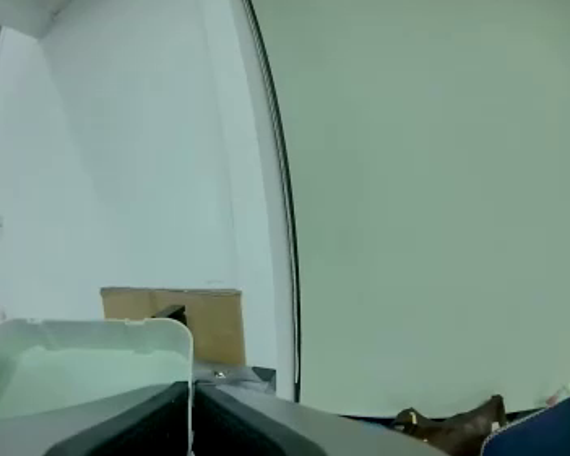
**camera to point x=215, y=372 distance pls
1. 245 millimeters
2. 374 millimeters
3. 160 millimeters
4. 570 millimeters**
4

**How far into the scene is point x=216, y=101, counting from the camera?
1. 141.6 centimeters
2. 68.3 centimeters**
2

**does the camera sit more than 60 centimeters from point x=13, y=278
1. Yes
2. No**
1

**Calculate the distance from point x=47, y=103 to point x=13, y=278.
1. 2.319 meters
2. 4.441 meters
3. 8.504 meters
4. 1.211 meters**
4

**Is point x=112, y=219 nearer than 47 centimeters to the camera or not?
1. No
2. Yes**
1

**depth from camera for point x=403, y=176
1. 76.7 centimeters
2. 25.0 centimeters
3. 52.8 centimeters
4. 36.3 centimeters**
1

